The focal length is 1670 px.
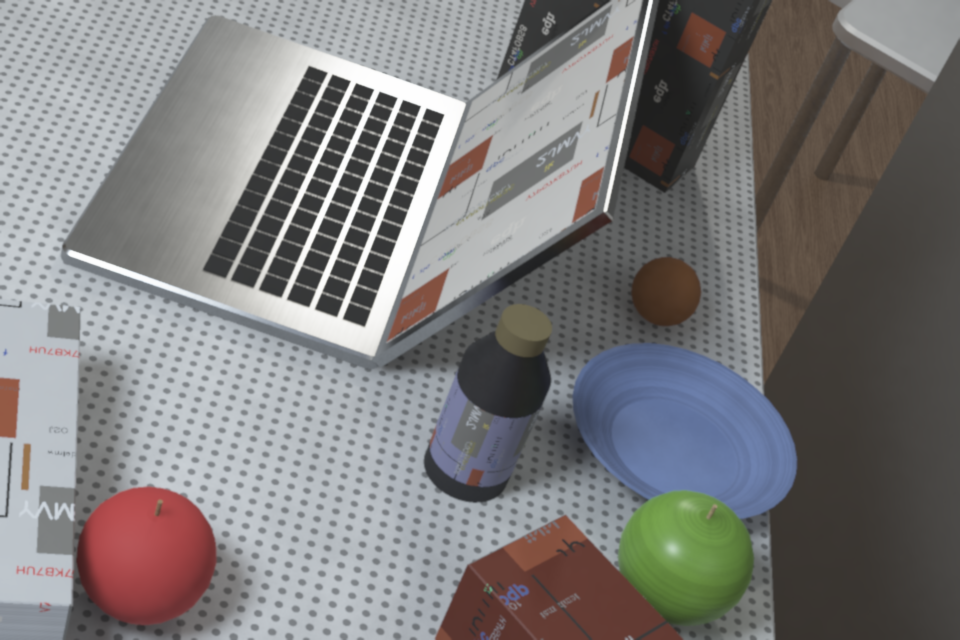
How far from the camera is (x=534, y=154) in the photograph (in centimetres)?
110.9

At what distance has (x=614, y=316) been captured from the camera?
118.4 centimetres

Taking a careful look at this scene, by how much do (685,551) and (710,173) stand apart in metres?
0.487

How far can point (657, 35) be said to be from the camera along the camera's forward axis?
1252 millimetres

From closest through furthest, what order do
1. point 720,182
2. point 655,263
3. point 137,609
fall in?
point 137,609, point 655,263, point 720,182

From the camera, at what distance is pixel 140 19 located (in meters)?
1.283

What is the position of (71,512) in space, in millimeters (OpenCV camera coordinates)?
(-206, 97, 842)

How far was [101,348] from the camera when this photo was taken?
1018mm

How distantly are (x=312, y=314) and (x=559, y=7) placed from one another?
359 mm

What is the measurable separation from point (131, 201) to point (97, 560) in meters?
0.333

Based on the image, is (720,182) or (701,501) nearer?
(701,501)

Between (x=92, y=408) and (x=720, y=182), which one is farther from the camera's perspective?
(x=720, y=182)

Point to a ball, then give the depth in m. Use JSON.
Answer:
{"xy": [666, 291], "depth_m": 1.156}

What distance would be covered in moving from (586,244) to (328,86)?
23.1cm

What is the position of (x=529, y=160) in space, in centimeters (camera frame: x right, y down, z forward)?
(3.3, -10.6, 110.8)

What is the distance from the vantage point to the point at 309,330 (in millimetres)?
1065

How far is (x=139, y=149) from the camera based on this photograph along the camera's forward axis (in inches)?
45.22

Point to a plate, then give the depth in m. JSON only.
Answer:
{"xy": [683, 427], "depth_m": 1.112}

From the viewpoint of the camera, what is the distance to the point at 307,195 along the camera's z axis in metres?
1.163
